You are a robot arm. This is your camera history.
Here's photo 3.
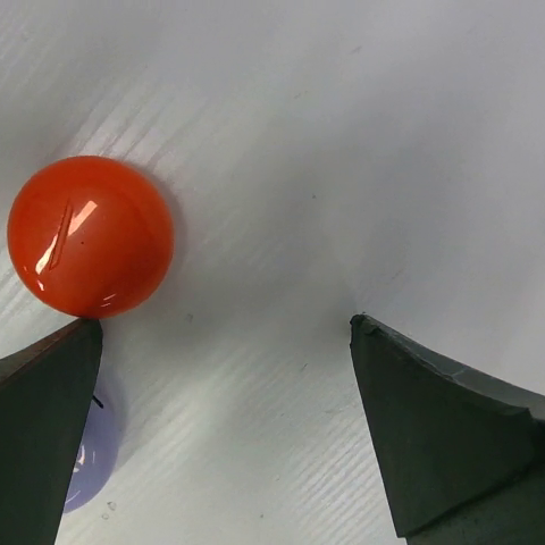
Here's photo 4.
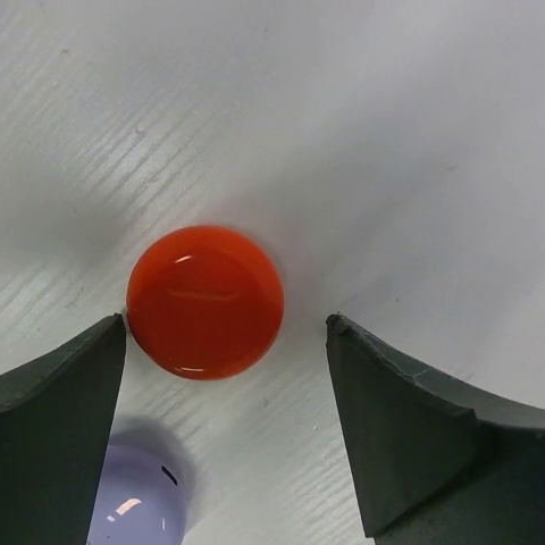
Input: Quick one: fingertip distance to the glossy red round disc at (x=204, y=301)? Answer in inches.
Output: About 0.8 inches from the glossy red round disc at (x=204, y=301).
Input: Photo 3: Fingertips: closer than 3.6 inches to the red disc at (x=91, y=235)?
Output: Yes
